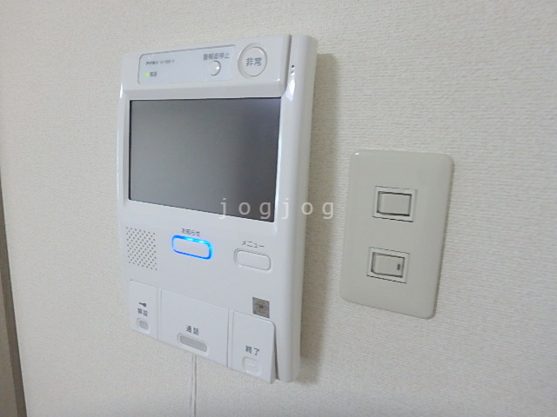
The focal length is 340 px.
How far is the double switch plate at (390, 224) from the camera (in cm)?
24.8
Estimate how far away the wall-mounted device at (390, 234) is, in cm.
24.8
